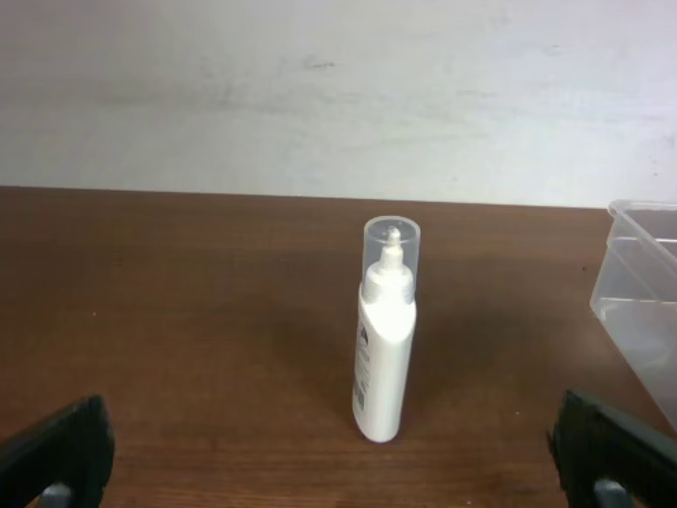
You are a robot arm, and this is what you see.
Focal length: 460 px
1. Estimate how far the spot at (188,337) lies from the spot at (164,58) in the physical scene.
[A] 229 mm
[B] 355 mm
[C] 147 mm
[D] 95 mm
B
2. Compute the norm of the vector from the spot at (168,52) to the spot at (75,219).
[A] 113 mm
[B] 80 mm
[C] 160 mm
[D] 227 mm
D
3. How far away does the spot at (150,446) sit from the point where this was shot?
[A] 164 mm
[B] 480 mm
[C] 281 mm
C
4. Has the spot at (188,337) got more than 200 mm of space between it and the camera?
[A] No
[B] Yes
B
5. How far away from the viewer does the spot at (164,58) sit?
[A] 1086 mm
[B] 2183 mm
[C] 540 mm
C
